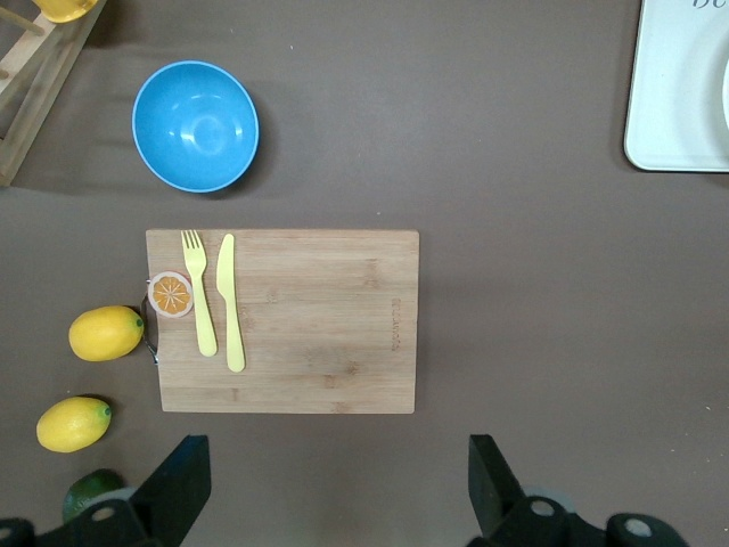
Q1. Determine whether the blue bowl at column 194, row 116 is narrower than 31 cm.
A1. Yes.

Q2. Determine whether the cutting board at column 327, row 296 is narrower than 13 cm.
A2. No.

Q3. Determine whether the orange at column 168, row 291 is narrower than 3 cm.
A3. No.

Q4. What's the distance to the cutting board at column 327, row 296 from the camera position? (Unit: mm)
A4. 543 mm.

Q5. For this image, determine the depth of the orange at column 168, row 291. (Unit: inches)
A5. 21.2 in.

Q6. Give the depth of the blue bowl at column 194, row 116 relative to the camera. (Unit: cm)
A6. 50.2 cm.

